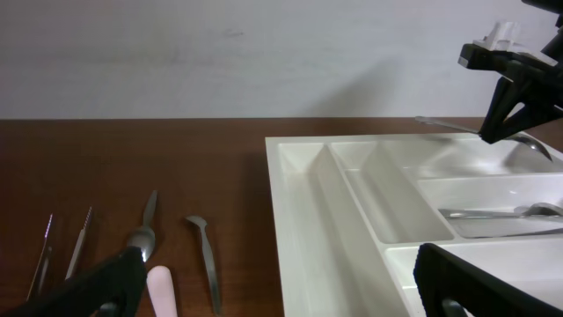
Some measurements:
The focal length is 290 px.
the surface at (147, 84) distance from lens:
566 millimeters
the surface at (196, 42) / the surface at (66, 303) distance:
547 millimeters
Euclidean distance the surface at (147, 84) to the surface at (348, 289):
521 millimeters
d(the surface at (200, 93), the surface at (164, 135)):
114 millimeters
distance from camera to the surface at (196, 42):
535 millimeters
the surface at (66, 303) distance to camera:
62 millimeters
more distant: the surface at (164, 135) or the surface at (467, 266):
the surface at (164, 135)
